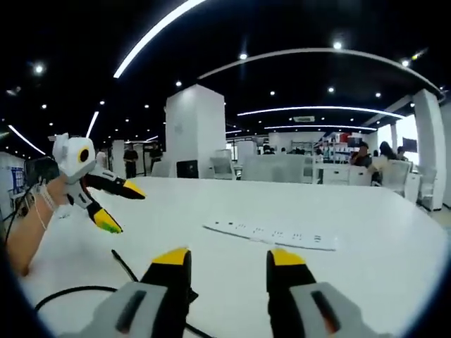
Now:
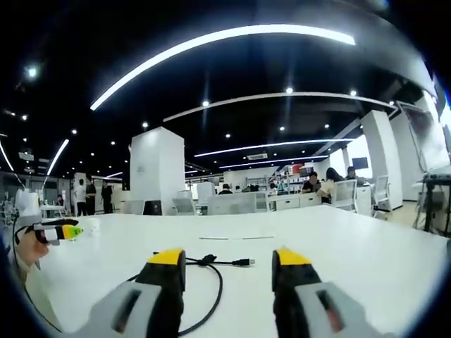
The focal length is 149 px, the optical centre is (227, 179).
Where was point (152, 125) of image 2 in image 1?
[186, 84]
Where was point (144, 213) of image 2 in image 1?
[178, 174]
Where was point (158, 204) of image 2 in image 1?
[194, 164]
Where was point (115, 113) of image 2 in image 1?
[144, 76]
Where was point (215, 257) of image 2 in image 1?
[195, 296]
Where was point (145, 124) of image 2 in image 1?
[179, 83]
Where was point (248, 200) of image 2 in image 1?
[293, 164]
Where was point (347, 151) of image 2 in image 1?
[396, 128]
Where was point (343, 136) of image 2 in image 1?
[394, 111]
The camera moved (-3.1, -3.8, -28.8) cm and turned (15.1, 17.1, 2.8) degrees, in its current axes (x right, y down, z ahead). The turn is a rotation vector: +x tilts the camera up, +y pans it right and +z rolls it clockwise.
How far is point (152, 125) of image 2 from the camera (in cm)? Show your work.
In image 1: (186, 84)
Lens distortion: too large to triangulate
Depth ≈ 317.5 cm
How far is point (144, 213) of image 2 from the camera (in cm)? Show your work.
In image 1: (178, 174)
Lens distortion: too large to triangulate
Depth ≈ 259.4 cm
